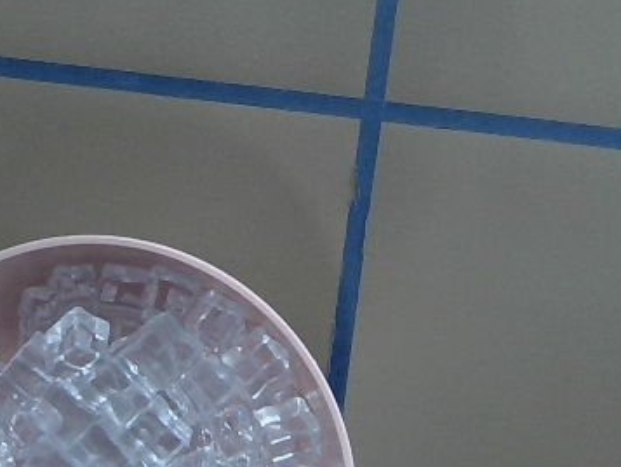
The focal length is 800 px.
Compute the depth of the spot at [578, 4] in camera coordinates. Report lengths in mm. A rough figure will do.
Close to 400 mm.
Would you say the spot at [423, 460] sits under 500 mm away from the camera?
yep
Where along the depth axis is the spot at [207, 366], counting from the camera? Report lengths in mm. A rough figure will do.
It's about 343 mm away.
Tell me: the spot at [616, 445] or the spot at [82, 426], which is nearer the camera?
Looks like the spot at [82, 426].
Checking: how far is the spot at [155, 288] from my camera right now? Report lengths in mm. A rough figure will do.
Depth: 344 mm.
